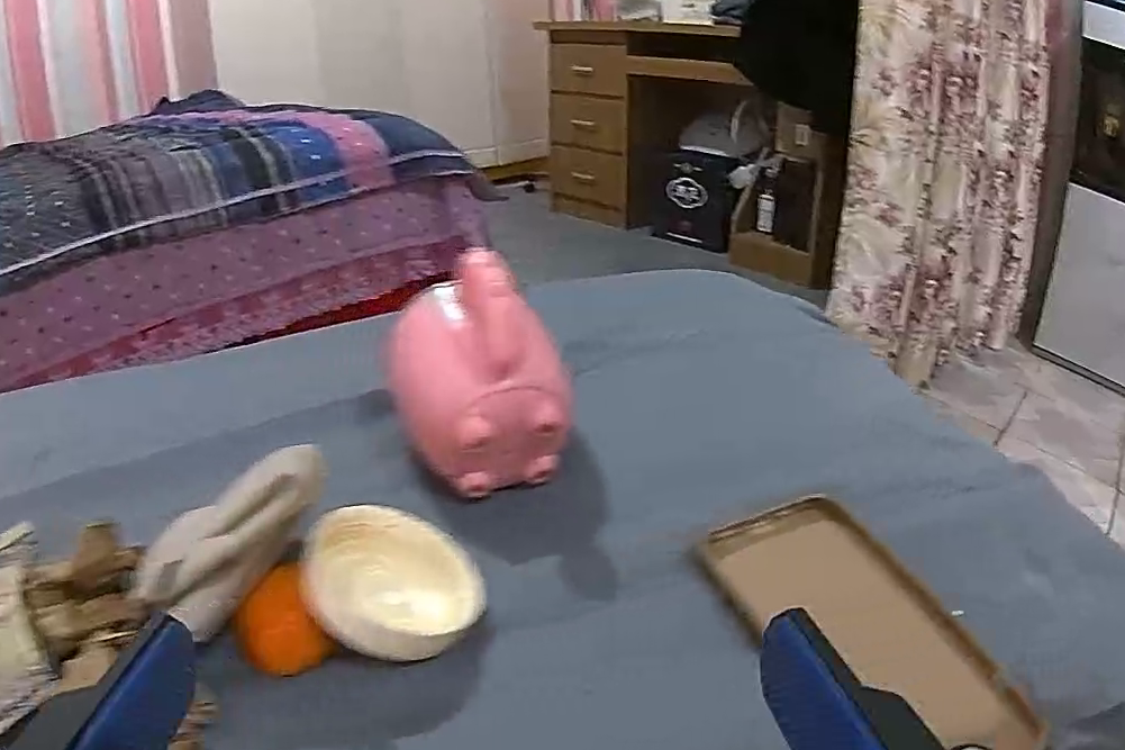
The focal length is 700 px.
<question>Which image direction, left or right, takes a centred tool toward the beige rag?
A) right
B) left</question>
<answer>B)</answer>
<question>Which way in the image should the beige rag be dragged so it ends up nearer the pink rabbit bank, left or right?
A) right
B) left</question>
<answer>A)</answer>
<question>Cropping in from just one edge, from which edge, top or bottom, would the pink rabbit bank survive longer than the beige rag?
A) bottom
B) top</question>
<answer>A)</answer>
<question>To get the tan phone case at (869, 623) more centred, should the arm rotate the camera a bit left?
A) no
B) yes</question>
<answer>A)</answer>
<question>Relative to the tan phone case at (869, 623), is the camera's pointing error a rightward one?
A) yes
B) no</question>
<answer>B)</answer>
